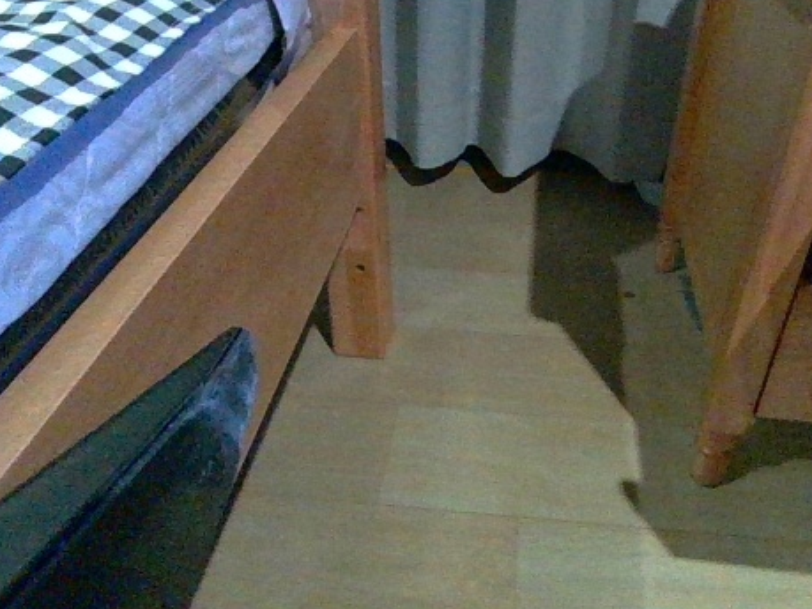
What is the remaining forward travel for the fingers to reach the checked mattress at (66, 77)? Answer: That'd be 8 inches.
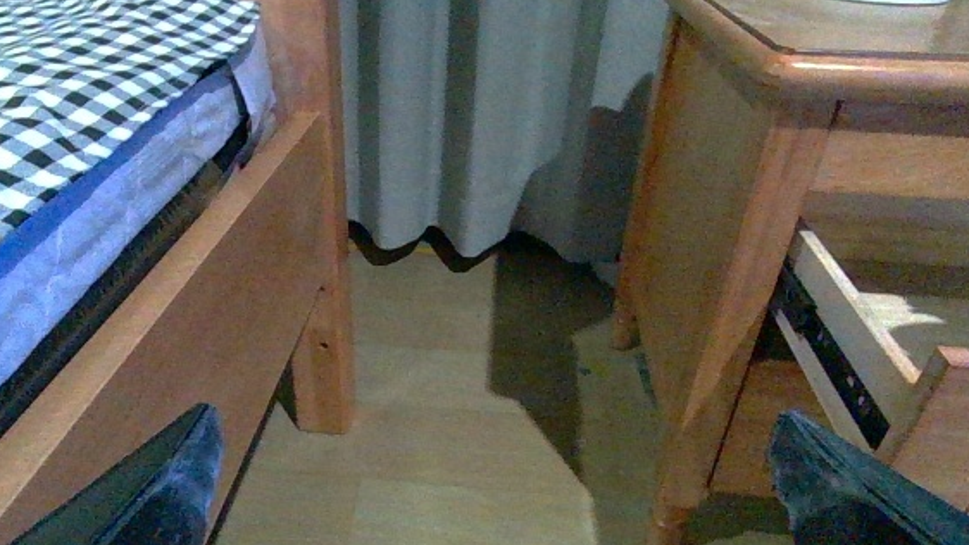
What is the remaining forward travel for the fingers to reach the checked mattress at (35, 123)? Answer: That'd be 9 inches.
